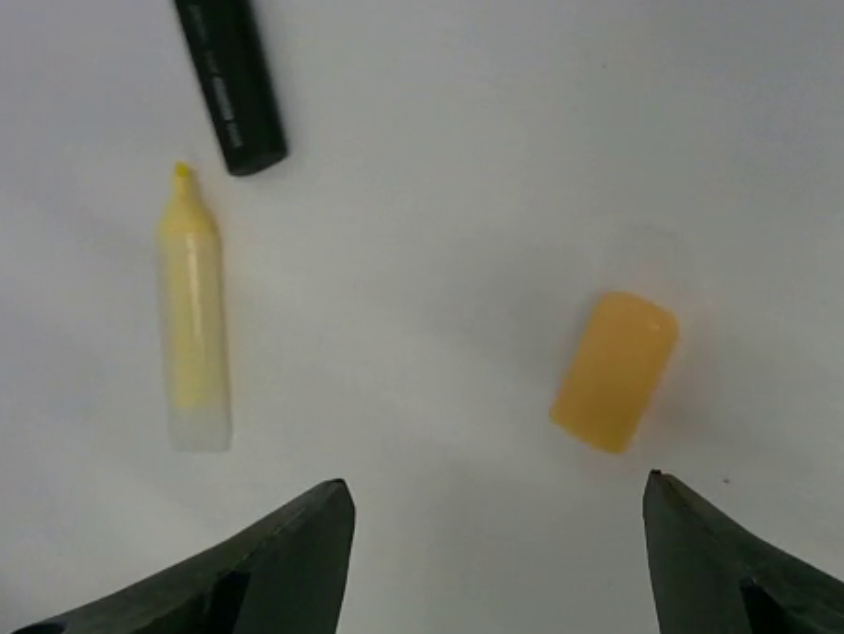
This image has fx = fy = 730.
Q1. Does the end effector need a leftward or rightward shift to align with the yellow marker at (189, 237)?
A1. I'd say left.

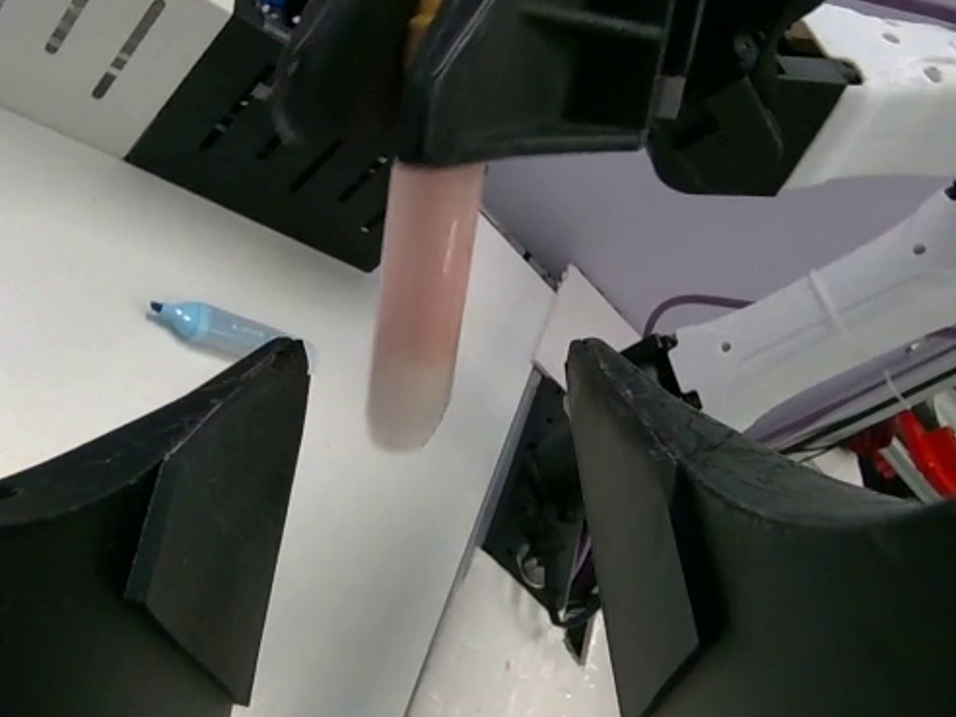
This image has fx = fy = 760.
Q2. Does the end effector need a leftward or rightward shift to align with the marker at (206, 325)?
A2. I'd say left.

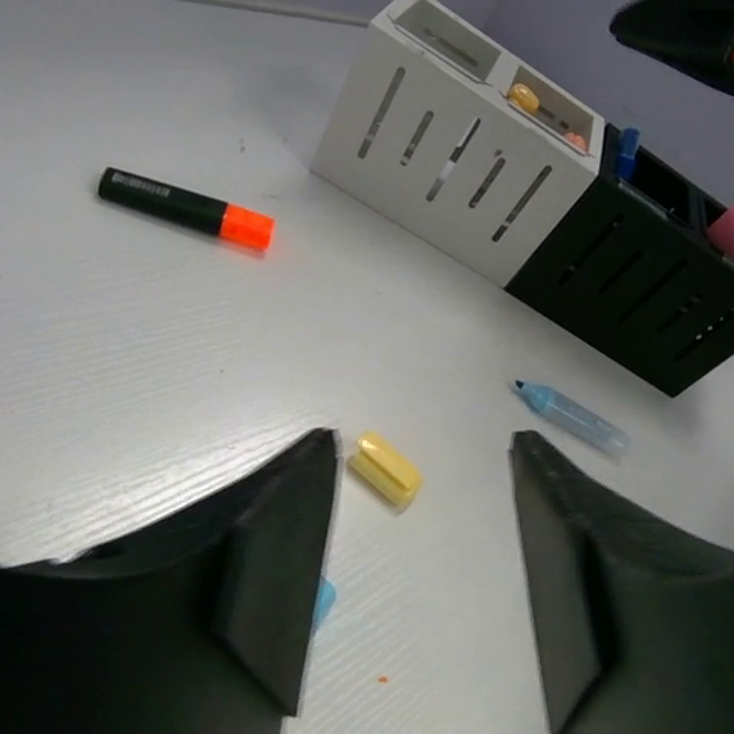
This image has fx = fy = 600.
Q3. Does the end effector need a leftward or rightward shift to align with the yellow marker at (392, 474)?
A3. I'd say left.

